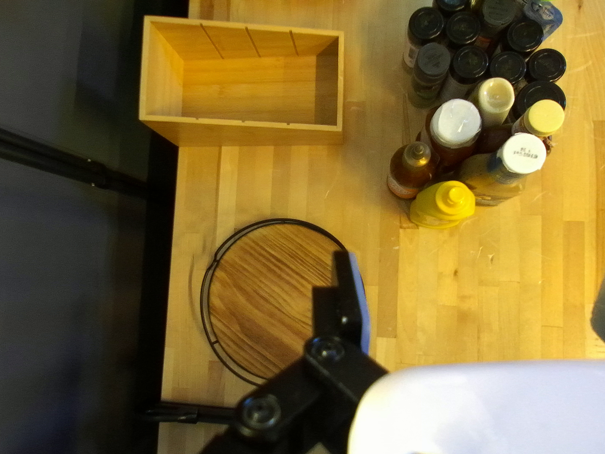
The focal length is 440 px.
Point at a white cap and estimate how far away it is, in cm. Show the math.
Location: (454, 126)
Endpoints: (442, 145), (470, 102)
Apparent span = √((470 - 442)² + (145 - 102)²) = 51 px
Actual span ≈ 5.8 cm
Distance from the camera = focal length × actual span / apparent span = 440 × 5.8 / 51 = 50.0 cm
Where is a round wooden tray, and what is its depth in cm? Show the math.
Location: (272, 262)
Endpoints: (230, 370), (293, 219)
Apparent span = √((293 - 230)² + (370 - 219)²) = 164 px
Actual span ≈ 24.2 cm
Distance from the camera = focal length × actual span / apparent span = 440 × 24.2 / 164 = 64.9 cm
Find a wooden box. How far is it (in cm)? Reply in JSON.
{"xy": [241, 84], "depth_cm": 70.1}
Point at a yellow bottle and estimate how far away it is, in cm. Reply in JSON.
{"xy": [443, 204], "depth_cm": 51.7}
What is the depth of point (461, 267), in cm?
63.9
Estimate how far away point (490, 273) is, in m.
0.632
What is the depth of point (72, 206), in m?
0.708
